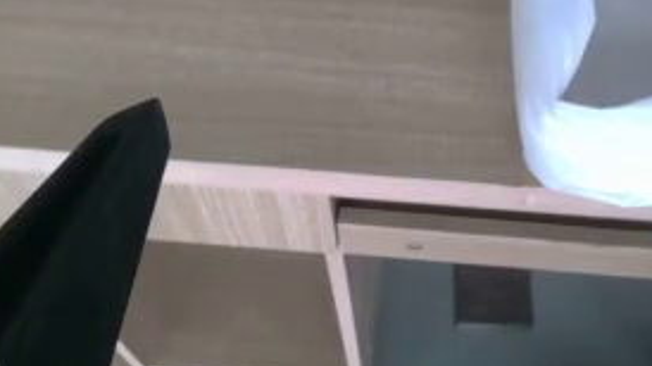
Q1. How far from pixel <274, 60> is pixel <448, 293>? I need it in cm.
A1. roughly 72.0cm

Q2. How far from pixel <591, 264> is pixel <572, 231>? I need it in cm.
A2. roughly 4.1cm

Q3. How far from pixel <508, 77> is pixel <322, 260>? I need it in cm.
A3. roughly 61.3cm

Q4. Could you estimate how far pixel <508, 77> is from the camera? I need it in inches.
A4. roughly 18.6in

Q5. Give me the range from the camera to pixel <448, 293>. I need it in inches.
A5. roughly 44.7in

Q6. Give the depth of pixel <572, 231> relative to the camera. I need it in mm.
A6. roughly 520mm

